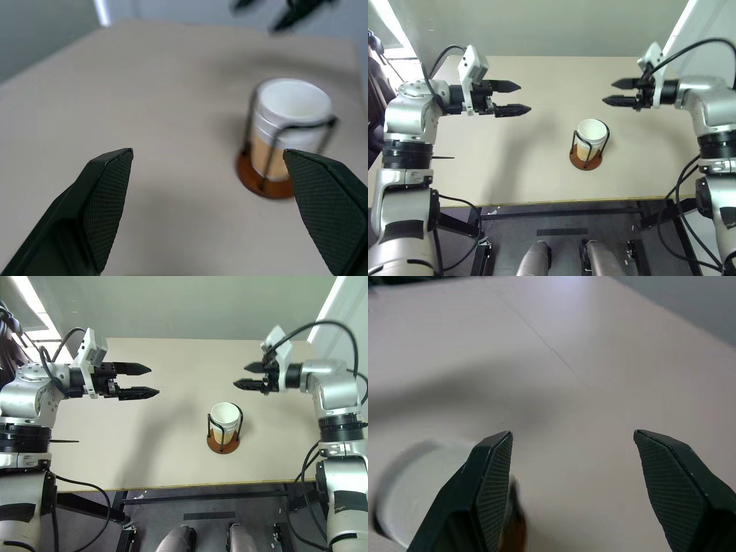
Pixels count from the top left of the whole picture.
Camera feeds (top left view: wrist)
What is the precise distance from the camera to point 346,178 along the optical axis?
0.069 m

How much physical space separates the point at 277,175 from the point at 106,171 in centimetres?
25.9

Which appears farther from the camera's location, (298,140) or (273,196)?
(273,196)

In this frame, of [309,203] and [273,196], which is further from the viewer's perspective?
[273,196]

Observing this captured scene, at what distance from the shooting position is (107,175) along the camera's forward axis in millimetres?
73

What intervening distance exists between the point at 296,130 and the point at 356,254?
18.1 centimetres

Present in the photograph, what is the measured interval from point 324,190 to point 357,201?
0.041 ft

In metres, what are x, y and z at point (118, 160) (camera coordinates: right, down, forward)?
(-0.025, 0.008, 0.085)

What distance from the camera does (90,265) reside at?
6.6 cm

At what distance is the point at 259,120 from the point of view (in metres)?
0.251

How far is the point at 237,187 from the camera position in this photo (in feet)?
1.002

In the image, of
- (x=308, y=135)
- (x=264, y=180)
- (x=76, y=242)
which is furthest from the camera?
(x=264, y=180)

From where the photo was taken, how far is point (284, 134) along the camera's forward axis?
9.08 inches

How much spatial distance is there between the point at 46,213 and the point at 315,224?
0.087m

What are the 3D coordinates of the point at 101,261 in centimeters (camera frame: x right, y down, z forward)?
(-2.6, 3.8, 7.0)

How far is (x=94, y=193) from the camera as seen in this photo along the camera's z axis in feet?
0.210

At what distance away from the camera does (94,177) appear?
0.069 m
